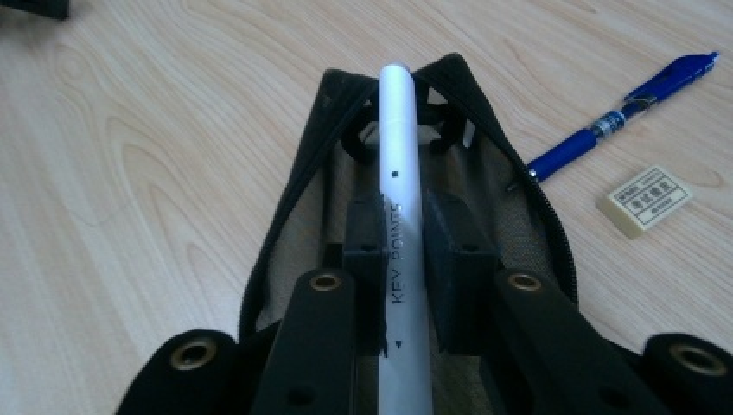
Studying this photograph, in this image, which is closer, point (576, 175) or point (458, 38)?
point (576, 175)

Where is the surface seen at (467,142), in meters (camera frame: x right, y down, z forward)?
(0.053, -0.034, 0.197)

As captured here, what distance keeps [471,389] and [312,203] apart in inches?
4.62

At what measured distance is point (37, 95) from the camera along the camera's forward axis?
26.3 centimetres

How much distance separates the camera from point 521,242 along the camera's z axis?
0.596 ft

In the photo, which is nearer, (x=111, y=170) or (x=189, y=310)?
(x=189, y=310)

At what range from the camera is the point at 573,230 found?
0.182 metres

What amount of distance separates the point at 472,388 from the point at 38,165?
0.283 metres

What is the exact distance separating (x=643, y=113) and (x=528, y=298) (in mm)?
198

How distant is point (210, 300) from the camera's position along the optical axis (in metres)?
0.187

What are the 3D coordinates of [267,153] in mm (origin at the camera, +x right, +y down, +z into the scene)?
(-58, -32, 221)

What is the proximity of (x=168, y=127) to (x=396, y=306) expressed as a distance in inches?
8.35

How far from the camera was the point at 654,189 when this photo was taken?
0.570 feet

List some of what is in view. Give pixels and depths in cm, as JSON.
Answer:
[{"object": "white pen", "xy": [403, 199], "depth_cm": 10.1}, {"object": "blue pen", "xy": [621, 111], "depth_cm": 20.0}]

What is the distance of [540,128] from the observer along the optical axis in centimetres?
20.8

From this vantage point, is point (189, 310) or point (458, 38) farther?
point (458, 38)

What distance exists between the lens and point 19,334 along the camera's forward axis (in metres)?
0.190

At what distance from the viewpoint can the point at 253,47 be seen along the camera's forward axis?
0.851 feet
